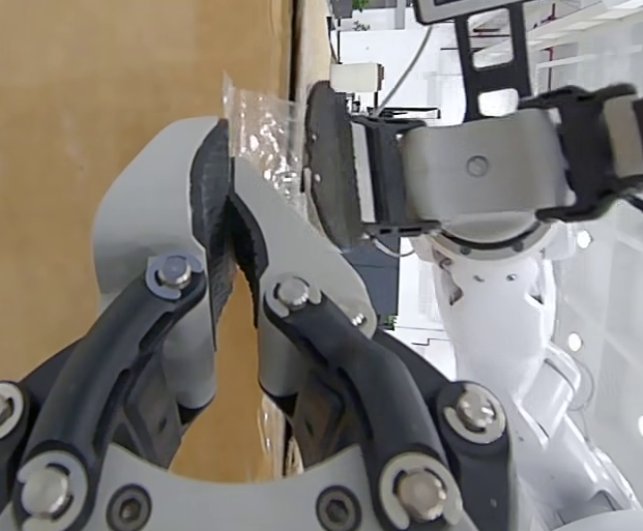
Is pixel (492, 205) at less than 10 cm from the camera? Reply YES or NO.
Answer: NO
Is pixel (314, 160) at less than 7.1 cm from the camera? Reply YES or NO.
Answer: NO
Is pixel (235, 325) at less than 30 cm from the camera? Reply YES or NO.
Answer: YES
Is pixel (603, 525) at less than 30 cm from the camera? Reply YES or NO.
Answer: NO
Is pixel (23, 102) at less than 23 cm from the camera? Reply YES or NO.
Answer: YES
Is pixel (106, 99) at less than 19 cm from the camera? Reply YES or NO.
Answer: YES
